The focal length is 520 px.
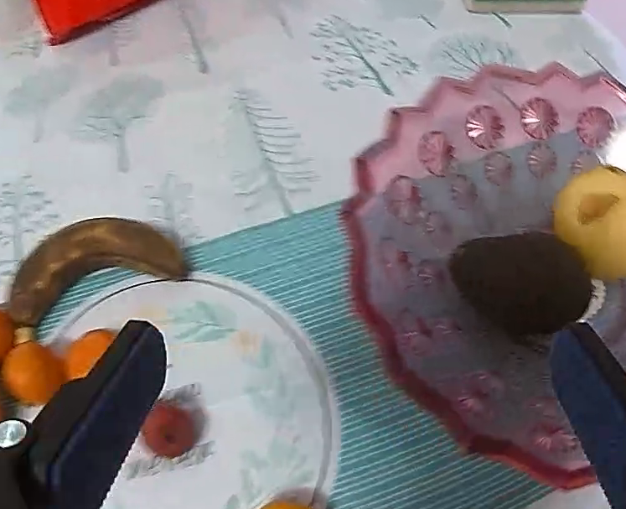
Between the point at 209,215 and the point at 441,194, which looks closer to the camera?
the point at 441,194

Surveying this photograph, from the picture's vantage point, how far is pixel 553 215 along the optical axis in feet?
0.956

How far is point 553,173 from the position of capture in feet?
1.060

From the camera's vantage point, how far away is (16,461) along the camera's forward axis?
7.0cm

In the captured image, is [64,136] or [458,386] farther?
[64,136]

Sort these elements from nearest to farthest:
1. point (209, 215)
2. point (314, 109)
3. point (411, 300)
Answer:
point (411, 300), point (209, 215), point (314, 109)

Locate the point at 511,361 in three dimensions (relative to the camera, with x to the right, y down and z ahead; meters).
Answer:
(0.107, 0.061, 0.264)

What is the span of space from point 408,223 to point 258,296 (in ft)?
0.334

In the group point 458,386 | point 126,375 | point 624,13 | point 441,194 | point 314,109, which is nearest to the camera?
point 126,375

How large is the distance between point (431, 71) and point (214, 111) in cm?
19.0

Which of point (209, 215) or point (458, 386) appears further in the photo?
point (209, 215)

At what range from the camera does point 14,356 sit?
268 millimetres

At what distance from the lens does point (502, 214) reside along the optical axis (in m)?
0.322

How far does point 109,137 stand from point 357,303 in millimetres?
285

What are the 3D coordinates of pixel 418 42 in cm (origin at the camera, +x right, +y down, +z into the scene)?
(9.7, -19.4, 44.0)

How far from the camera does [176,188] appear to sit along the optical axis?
14.50 inches

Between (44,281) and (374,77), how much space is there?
30.5 cm

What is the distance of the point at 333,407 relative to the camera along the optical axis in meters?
0.277

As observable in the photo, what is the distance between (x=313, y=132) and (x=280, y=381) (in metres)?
0.195

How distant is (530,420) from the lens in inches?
8.84

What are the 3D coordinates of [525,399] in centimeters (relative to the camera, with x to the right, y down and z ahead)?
(10.7, 7.7, 24.1)

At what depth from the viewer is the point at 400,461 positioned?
25.7 centimetres

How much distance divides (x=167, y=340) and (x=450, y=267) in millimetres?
173
